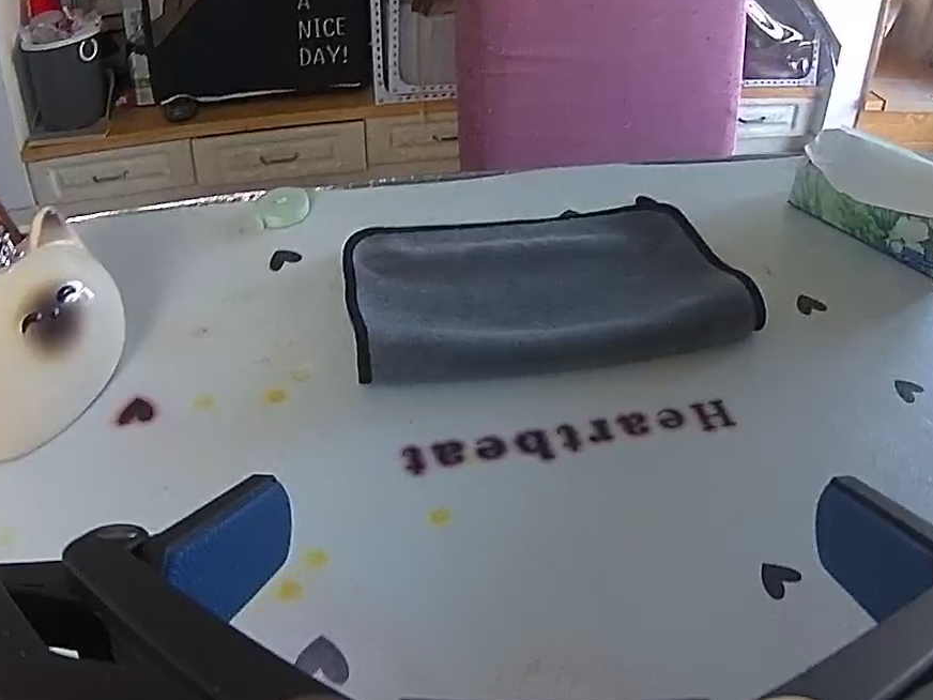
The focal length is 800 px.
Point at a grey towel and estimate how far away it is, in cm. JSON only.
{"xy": [576, 291], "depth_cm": 61.6}
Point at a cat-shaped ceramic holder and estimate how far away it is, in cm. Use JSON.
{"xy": [5, 359], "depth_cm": 41.5}
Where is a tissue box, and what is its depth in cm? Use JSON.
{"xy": [873, 189], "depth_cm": 69.0}
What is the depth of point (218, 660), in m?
0.070
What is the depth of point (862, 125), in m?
2.562
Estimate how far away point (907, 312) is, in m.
0.647
